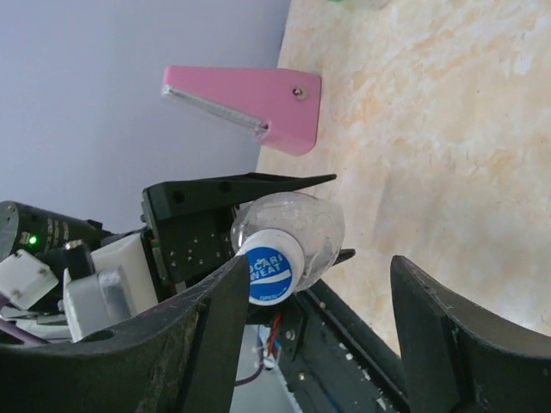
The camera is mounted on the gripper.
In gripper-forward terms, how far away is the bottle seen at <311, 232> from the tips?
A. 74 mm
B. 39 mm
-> B
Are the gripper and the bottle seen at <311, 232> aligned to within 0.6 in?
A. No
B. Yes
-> A
